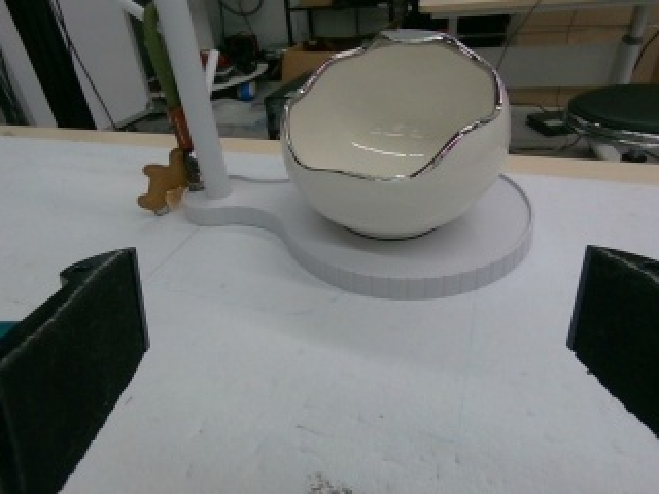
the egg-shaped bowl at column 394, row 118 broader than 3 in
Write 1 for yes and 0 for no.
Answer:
1
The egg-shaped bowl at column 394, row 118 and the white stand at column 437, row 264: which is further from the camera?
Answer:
egg-shaped bowl
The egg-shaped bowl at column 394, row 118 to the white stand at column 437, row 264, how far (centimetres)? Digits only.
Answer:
11
